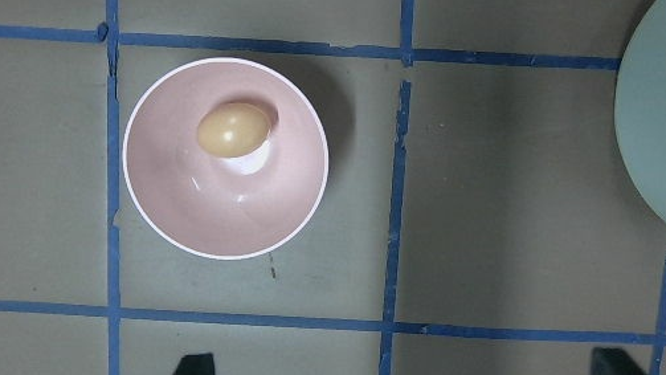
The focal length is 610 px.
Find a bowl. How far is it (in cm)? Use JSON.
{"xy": [228, 220], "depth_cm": 48.9}
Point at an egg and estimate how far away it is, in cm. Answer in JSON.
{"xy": [231, 130], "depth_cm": 46.9}
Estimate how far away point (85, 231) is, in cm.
52.1
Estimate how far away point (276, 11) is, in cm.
49.0
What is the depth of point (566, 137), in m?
0.505
